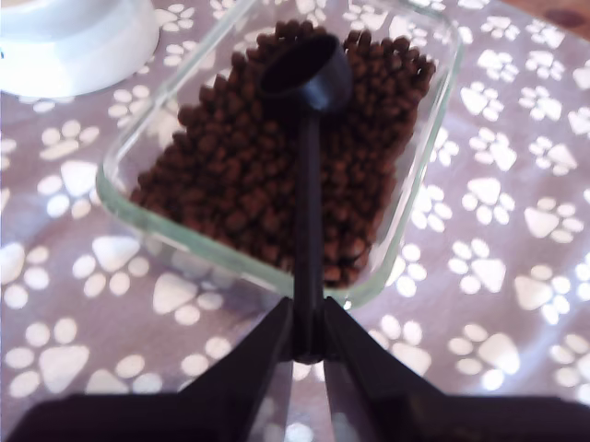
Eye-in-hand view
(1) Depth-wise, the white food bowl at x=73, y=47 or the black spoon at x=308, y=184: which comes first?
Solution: black spoon
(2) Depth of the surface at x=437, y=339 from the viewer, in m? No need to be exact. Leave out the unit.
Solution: 0.20
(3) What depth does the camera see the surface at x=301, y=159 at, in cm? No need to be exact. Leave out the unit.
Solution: 17
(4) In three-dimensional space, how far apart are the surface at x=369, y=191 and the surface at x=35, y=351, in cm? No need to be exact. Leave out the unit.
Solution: 16
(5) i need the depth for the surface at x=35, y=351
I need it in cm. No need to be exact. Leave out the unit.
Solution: 18
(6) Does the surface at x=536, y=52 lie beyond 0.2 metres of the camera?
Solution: Yes.
